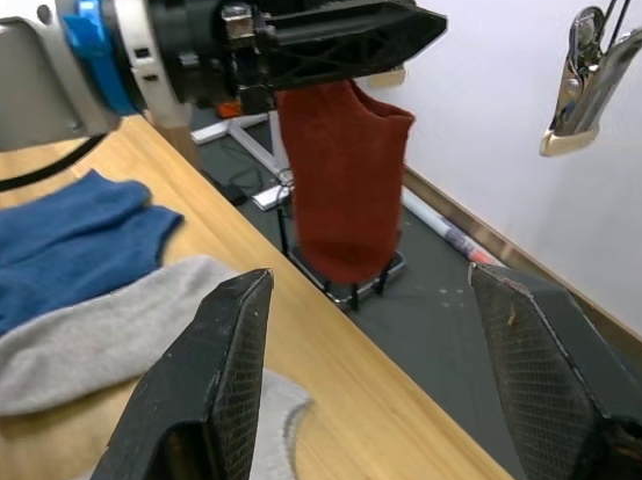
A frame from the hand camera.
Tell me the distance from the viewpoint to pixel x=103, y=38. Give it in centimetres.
17.3 cm.
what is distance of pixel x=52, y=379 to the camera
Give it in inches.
13.0 in.
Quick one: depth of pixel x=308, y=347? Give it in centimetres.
35.6 cm.
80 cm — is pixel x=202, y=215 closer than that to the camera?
Yes.
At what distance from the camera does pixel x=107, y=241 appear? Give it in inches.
17.0 in.
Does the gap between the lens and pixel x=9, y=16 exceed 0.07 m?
Yes.
